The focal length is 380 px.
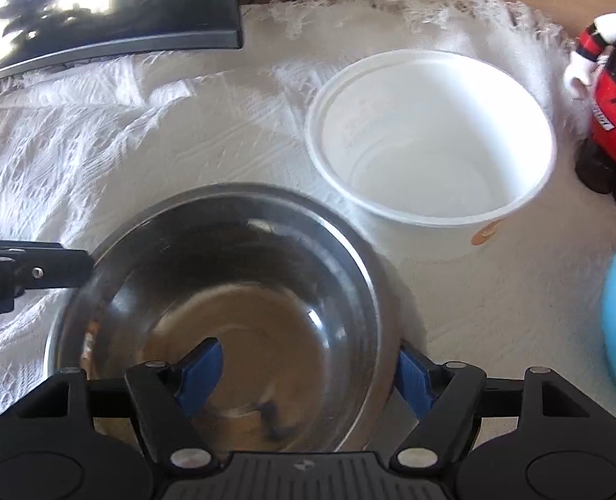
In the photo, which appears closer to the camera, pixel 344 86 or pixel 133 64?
pixel 344 86

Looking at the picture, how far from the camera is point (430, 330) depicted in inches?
8.46

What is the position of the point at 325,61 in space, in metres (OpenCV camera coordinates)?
(0.016, -0.173, 0.321)

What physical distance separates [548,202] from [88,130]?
0.40 m

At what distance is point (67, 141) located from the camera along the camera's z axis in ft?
1.01

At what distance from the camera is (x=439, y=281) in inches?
9.19

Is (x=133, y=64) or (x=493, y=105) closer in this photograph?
(x=493, y=105)

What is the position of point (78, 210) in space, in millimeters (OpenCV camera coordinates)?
(-174, -31, 254)

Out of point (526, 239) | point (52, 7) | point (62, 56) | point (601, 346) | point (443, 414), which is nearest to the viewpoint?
point (443, 414)

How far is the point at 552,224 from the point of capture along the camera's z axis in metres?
0.25

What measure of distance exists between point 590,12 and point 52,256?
0.45 m

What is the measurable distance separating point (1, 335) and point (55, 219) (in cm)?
10.3

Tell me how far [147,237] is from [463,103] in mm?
224

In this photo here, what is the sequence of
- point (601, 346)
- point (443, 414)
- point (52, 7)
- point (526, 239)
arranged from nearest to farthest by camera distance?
point (443, 414) < point (601, 346) < point (526, 239) < point (52, 7)

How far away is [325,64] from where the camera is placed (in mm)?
320

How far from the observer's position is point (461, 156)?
0.28m

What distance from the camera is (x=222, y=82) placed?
30.5 cm

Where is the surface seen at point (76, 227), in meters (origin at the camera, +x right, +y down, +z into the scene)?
(-0.173, -0.017, 0.249)

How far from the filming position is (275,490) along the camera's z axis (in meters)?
0.05

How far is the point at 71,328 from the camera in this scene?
0.15m

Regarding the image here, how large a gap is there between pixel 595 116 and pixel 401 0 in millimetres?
196

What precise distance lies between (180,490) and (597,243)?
12.13 inches

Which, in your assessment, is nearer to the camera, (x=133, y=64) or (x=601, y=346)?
(x=601, y=346)
